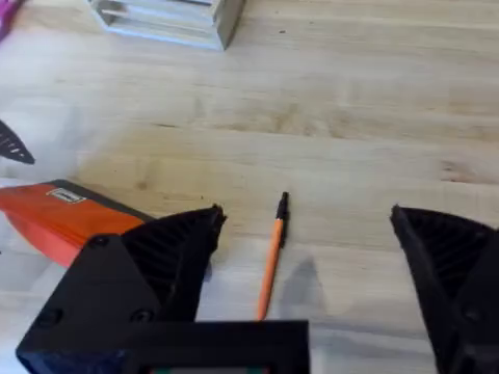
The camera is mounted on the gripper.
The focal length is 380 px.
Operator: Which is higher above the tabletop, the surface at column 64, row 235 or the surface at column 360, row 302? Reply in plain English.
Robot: It's the surface at column 64, row 235.
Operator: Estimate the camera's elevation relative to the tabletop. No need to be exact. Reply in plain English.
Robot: The camera is at 441 millimetres.
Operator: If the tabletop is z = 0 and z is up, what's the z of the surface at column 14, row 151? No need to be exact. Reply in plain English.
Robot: It's 82 millimetres up.
